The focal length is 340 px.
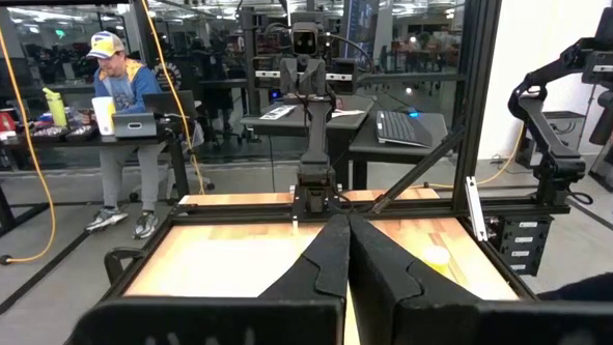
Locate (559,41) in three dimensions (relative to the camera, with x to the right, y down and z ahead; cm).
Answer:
(221.4, -114.4, 283.4)

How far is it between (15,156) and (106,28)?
153.9cm

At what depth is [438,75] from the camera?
3.295m

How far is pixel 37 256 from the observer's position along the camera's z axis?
2041mm

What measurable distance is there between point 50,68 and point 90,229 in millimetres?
1902

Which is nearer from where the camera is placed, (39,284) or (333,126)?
(333,126)

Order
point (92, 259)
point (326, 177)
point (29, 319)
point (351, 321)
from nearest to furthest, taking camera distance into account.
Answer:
point (351, 321) < point (326, 177) < point (29, 319) < point (92, 259)

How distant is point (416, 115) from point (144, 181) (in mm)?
1871

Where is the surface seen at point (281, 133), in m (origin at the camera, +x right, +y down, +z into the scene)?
(-0.089, -0.143, 1.223)

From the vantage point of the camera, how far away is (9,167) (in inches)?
130.45

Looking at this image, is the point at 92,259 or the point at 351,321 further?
the point at 92,259

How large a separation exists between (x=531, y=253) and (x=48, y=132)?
230.9cm

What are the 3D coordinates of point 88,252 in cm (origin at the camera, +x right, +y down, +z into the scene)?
(-133.1, 48.9, 208.3)

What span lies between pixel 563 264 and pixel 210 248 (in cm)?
207.8

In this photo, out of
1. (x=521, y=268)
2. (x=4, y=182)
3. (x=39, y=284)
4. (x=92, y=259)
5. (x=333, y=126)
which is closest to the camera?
(x=521, y=268)

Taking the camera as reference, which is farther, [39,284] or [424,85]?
[424,85]

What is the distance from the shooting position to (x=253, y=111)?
1.350m

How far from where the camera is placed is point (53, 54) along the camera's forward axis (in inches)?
124.72

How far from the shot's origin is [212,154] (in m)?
3.536

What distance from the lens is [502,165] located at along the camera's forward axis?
10.943 ft

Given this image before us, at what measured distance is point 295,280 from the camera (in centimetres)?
6.5

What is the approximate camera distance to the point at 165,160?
256.5cm

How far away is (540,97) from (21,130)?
2532 mm
